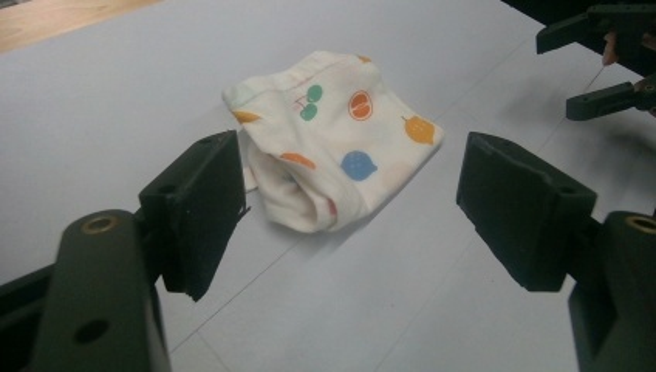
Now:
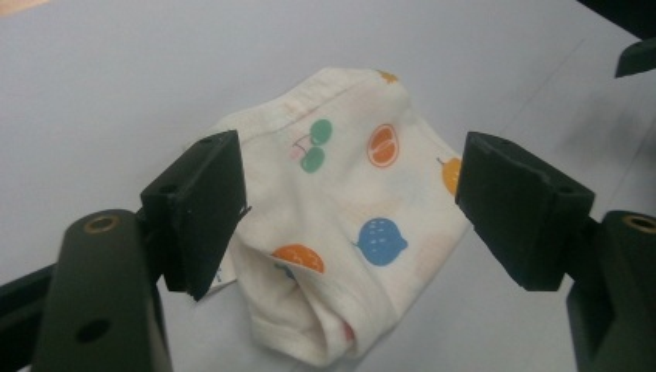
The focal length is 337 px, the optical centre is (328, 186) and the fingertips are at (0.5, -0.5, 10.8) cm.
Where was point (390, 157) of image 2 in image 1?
[366, 114]
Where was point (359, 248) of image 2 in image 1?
[342, 168]
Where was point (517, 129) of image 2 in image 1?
[467, 101]
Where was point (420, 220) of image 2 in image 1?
[387, 154]
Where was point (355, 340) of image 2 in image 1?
[336, 213]
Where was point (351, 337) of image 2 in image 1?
[334, 211]
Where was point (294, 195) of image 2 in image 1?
[295, 129]
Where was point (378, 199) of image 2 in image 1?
[356, 139]
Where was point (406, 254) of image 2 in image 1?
[376, 174]
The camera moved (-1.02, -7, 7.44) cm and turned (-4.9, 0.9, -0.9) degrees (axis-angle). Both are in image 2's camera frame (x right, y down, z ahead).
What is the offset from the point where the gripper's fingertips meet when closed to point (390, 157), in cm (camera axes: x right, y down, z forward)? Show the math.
Same point in image 1: (366, 114)
Lens distortion: small
Without the rotation = (366, 114) rotated by (4.9, -0.9, 0.9) degrees = (363, 84)
Disparity in y = 84 - 157 = -73 px
Pixels from centre = 84 - 186 = -102 px
Depth = (focal length * move down - pixels from centre * move ahead) / disparity = (337 * (-7) - (-102) * 7.44) / (-73) = (-2359 - (-758.88)) / (-73) = -1600.12 / (-73) = 21.9 cm
Right of the camera = (x - centre x) * depth / focal length = (390 - 328) * 21.9 / 337 = 4.0 cm
Down from the camera = (y - centre y) * depth / focal length = (157 - 186) * 21.9 / 337 = -1.9 cm
Offset = (right, down, depth) - fingertips = (4.0, -1.9, 21.9) - (0.5, -0.5, 10.8) = (3.5, -1.4, 11.1) cm
Between the fingers? no
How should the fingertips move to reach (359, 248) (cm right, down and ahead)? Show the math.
Same point in image 1: (342, 168)
Lens distortion: small
Without the rotation = (342, 168) rotated by (4.9, -0.9, 0.9) degrees = (337, 139)
Disparity in y = 139 - 248 = -109 px
Pixels from centre = 139 - 186 = -47 px
Depth = (focal length * move down - pixels from centre * move ahead) / disparity = (337 * (-7) - (-47) * 7.44) / (-109) = (-2359 - (-349.68)) / (-109) = -2009.32 / (-109) = 18.4 cm
Right of the camera = (x - centre x) * depth / focal length = (359 - 328) * 18.4 / 337 = 1.7 cm
Down from the camera = (y - centre y) * depth / focal length = (248 - 186) * 18.4 / 337 = 3.4 cm
Offset = (right, down, depth) - fingertips = (1.7, 3.4, 18.4) - (0.5, -0.5, 10.8) = (1.2, 3.9, 7.6) cm
Between the fingers? no
